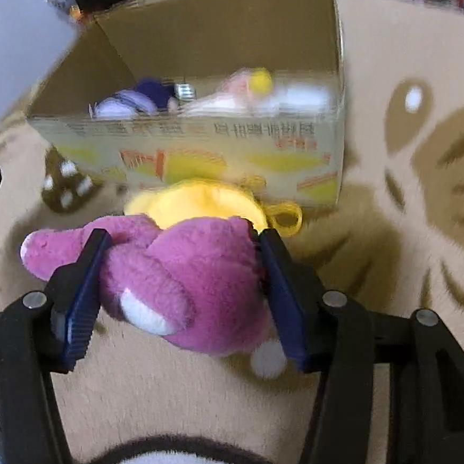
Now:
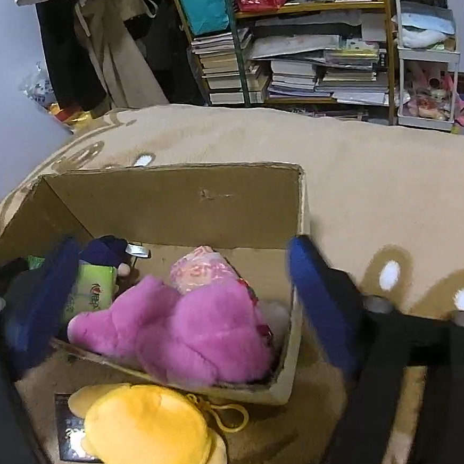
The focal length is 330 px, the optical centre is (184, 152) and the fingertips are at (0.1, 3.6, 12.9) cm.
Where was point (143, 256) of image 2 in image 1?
[189, 96]
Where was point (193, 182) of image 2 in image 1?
[238, 1]
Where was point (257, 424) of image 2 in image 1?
[311, 226]
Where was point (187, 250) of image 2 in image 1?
[230, 73]
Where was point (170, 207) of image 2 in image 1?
[213, 31]
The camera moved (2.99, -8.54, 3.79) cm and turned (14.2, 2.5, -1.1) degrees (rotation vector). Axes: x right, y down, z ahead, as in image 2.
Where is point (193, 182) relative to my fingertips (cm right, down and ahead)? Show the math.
Match in image 1: (238, 1)
Lens distortion: too large to triangulate
Depth: about 24.9 cm
Right of the camera = (x - centre x) * depth / focal length = (193 - 184) * 24.9 / 330 = 0.7 cm
Down from the camera = (y - centre y) * depth / focal length = (182 - 152) * 24.9 / 330 = 2.3 cm
Offset = (right, down, depth) - fingertips = (0.7, 2.3, 24.9) - (0.1, 3.6, 12.9) = (0.6, -1.3, 12.0) cm
Would the fingertips close on that exact spot? no
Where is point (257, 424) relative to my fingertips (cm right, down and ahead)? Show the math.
Match in image 1: (311, 226)
Lens distortion: too large to triangulate
Depth: about 17.1 cm
Right of the camera: about 5.3 cm
Down from the camera: about 19.5 cm
Offset = (right, down, depth) - fingertips = (5.3, 19.5, 17.1) - (0.1, 3.6, 12.9) = (5.2, 15.9, 4.2) cm
Would the fingertips close on that exact spot? no
